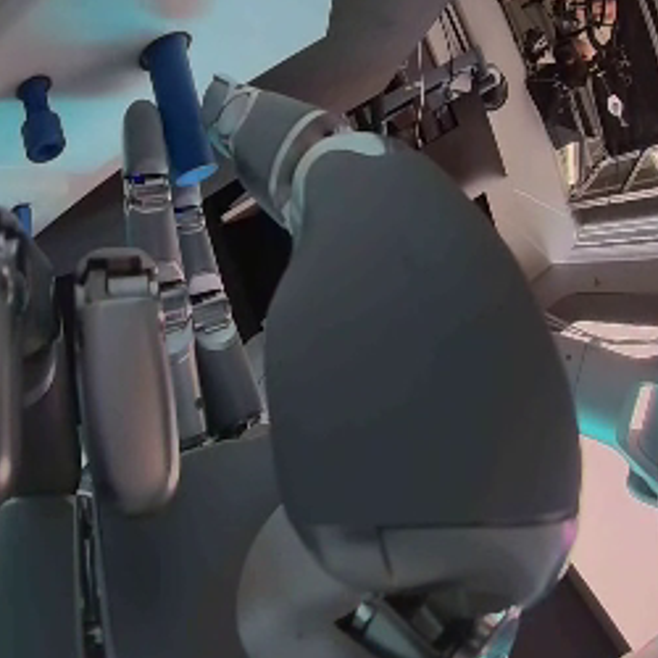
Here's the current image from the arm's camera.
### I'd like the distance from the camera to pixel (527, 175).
About 2.921 meters

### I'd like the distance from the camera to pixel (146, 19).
About 0.083 meters

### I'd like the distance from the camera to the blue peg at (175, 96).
About 0.102 meters

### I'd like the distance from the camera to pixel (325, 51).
About 0.244 meters

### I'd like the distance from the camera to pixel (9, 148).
About 0.091 meters

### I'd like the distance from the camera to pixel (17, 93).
About 0.070 meters

